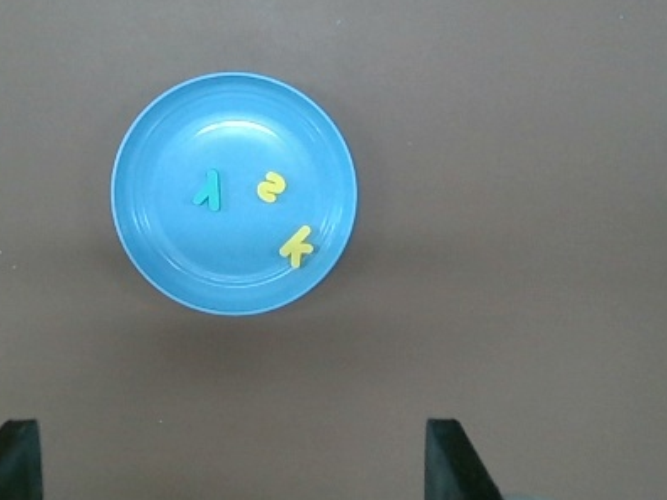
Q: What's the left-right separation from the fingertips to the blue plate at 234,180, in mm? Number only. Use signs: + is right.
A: -25
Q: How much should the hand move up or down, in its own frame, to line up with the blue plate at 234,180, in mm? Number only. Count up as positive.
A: 34
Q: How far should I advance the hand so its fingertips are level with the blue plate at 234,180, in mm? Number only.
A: 385
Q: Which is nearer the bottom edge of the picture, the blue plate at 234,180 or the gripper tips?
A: the gripper tips
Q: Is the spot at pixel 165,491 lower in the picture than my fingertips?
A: yes
